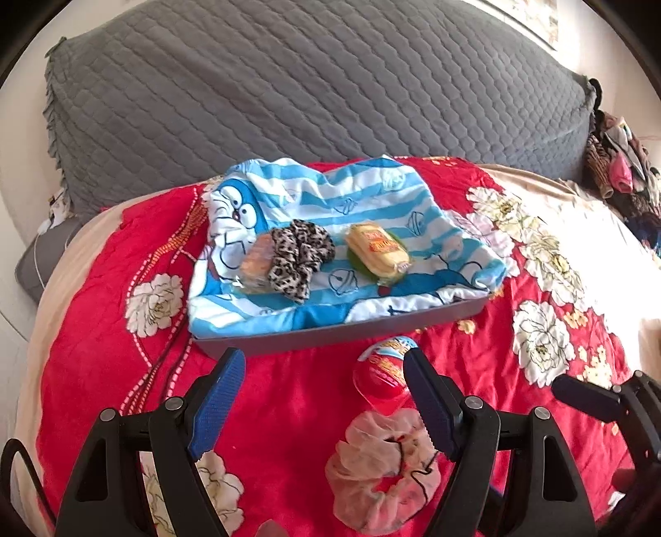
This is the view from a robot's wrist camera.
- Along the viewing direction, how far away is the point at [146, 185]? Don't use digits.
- Nineteen inches
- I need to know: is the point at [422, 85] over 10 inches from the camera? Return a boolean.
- True
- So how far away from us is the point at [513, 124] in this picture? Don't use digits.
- Twenty-one inches
